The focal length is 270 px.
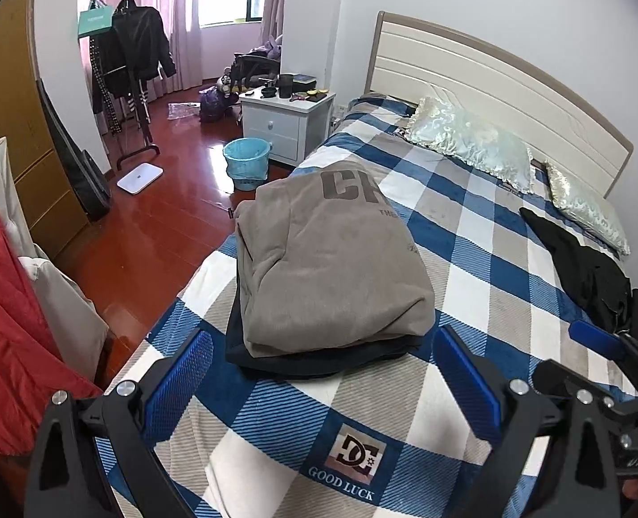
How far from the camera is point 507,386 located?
6.2cm

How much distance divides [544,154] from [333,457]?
1805 mm

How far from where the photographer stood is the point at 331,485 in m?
0.345

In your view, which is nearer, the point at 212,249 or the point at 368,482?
the point at 368,482

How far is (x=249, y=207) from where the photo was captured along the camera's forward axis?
0.424 meters

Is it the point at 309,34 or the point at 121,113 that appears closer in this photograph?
the point at 309,34

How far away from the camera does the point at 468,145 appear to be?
1.106 metres

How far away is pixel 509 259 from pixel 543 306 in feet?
0.669

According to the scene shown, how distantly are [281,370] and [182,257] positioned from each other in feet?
3.561

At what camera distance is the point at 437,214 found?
840 millimetres

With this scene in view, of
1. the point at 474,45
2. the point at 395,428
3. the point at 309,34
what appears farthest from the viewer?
the point at 309,34

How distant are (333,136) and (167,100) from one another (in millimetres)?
2874

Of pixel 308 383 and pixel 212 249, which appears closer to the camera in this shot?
pixel 308 383

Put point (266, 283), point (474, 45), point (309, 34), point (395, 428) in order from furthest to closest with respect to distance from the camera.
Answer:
point (309, 34), point (474, 45), point (395, 428), point (266, 283)

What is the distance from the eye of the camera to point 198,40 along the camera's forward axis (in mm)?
2468

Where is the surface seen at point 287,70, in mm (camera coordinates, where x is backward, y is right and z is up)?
(-1535, -222, 1294)

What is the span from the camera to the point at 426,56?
1111 millimetres

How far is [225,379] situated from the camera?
1.443 ft

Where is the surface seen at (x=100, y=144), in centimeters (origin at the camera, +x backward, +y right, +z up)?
(-133.1, -155.3, 80.4)

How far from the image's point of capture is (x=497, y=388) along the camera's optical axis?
0.208 ft

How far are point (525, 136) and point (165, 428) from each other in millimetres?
1814

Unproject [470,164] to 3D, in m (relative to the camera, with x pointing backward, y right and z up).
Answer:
(-1.115, 0.732, 0.454)

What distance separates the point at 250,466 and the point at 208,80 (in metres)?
4.156
